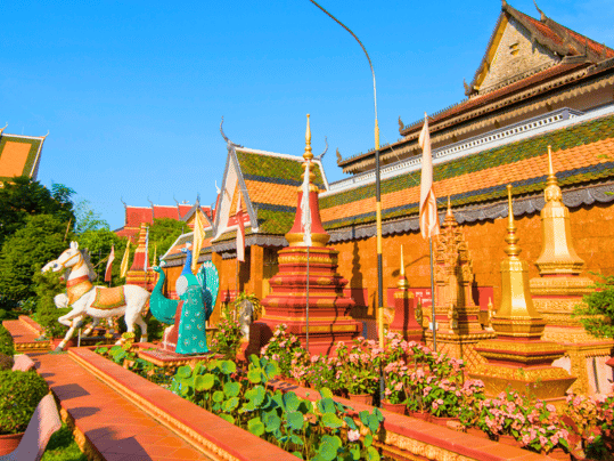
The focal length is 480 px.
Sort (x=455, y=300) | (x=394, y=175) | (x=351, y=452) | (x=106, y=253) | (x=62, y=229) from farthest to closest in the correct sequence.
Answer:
(x=106, y=253)
(x=62, y=229)
(x=394, y=175)
(x=455, y=300)
(x=351, y=452)

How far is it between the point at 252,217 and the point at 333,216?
2958 mm

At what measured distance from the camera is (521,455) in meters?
3.71

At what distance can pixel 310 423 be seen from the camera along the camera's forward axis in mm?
4983

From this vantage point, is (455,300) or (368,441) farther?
(455,300)

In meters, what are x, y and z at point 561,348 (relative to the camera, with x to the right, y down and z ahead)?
(2.98, 1.38, 5.48)

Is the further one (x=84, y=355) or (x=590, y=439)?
(x=84, y=355)

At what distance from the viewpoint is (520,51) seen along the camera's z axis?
21.4 m

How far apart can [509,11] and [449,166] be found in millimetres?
12546

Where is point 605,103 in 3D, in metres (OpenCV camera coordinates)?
(9.45, -4.02, 14.62)

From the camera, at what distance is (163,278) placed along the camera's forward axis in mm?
10766

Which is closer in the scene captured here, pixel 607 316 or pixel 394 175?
pixel 607 316

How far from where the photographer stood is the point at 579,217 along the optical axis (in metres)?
9.50

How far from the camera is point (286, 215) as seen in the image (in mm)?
18617

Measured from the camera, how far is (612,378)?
7012 mm

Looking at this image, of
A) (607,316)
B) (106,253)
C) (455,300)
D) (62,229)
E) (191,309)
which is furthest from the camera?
(106,253)

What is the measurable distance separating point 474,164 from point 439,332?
18.3 ft

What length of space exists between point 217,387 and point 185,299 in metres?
2.83

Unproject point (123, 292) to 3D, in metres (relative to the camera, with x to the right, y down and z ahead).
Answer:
(-4.54, 1.54, 12.15)

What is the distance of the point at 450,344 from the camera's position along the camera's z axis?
29.5 feet

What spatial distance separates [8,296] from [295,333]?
23.5 meters

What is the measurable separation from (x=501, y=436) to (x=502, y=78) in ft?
69.4

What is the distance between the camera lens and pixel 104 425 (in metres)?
5.37
